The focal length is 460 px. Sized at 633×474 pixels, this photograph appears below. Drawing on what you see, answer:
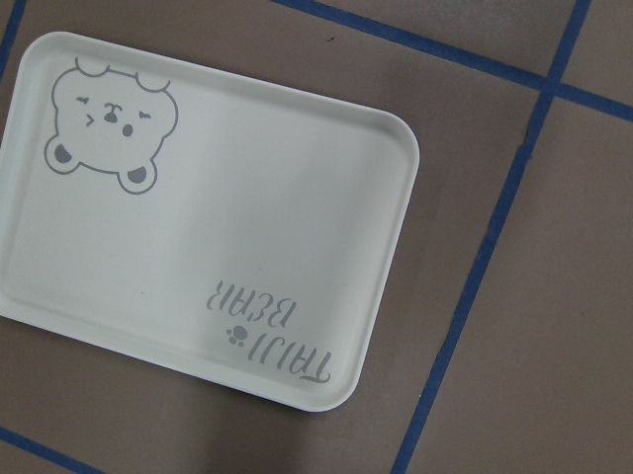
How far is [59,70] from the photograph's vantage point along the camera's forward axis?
0.350 m

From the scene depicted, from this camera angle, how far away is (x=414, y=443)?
13.21 inches

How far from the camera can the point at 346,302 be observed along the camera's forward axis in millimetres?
336

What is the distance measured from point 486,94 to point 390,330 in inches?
7.22

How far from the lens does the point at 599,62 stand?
31.9cm

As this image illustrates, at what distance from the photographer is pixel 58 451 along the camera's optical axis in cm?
36.1

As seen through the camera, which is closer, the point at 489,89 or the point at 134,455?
the point at 489,89

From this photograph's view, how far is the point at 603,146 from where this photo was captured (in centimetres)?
32.0

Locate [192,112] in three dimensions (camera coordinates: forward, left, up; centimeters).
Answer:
(34.4, 9.4, 9.3)

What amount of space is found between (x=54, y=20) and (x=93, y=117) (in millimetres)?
83

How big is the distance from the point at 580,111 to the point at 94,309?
1.269 feet

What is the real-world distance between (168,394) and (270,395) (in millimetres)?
82

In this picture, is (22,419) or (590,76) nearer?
(590,76)

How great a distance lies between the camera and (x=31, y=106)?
0.351 metres

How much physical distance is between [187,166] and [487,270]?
0.767ft

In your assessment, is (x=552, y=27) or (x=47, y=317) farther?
(x=47, y=317)

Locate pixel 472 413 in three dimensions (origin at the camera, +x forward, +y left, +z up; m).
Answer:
(0.332, -0.112, -0.129)

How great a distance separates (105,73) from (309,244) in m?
0.203

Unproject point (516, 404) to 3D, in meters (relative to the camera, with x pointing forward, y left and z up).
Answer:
(0.329, -0.143, -0.122)

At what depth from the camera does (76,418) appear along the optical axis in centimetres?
35.9

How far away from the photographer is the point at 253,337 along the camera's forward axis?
343 mm
